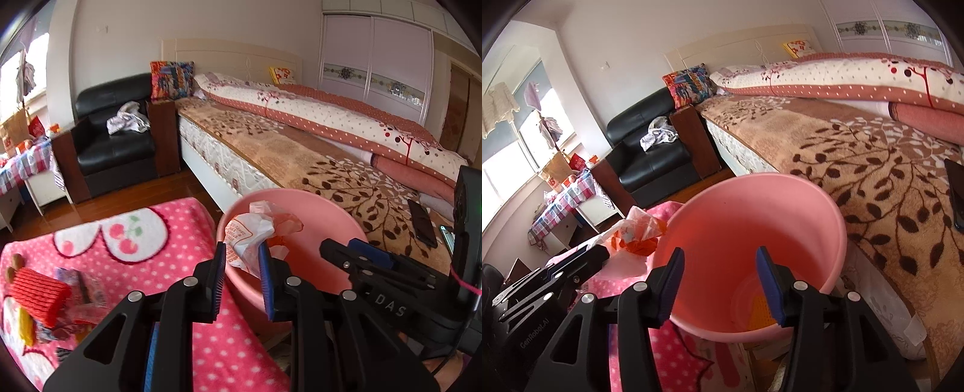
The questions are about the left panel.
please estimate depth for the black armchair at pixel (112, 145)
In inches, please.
The camera is 36.8 in from the black armchair at pixel (112, 145).
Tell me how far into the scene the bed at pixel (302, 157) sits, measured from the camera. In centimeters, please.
It's about 48.1 cm away.
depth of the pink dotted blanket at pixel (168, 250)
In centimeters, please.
The camera is 24.0 cm from the pink dotted blanket at pixel (168, 250).
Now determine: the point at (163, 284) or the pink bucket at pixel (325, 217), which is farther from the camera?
The pink bucket at pixel (325, 217) lies farther out.
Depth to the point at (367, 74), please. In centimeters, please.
The camera is 162.6 cm from the point at (367, 74).
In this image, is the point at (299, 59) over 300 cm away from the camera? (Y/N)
N
